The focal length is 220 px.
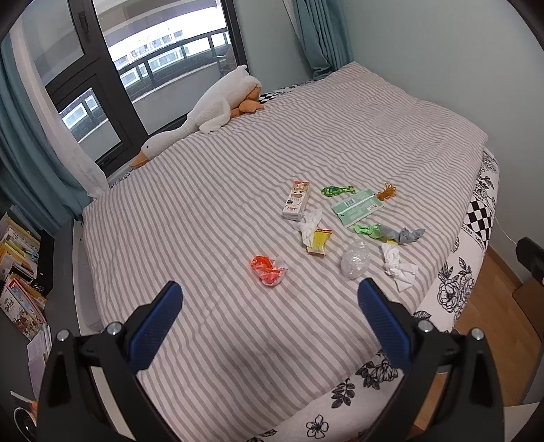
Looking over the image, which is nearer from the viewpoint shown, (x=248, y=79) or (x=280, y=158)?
(x=280, y=158)

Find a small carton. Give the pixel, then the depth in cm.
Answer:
(296, 203), 60.4 cm

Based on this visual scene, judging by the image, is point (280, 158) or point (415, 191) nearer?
point (415, 191)

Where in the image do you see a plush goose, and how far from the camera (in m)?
(212, 113), 0.920 m

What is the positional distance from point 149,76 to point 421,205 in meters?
1.406

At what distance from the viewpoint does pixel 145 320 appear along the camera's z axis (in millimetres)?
74

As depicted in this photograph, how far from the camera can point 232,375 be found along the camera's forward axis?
0.362 m

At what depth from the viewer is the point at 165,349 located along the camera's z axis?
40.4cm

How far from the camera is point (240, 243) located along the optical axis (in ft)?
1.917

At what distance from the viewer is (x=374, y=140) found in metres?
0.780

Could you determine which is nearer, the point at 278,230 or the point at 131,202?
the point at 278,230

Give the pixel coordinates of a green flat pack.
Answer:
[358, 206]

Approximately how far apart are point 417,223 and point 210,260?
0.585 meters

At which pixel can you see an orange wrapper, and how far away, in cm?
[268, 270], 47.2 cm

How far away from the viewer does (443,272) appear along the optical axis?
456mm

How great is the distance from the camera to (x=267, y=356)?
15.15 inches

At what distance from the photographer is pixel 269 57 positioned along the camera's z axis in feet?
3.622

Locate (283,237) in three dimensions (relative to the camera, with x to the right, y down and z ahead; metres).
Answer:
(0.030, 0.045, 0.583)

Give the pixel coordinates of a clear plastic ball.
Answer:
[354,262]

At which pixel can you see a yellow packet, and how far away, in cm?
[318,241], 53.3 cm

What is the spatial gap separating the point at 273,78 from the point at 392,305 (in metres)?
1.522

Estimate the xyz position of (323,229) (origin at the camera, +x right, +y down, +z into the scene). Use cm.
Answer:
(13.7, 2.3, 56.7)

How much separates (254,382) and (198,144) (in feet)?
2.934
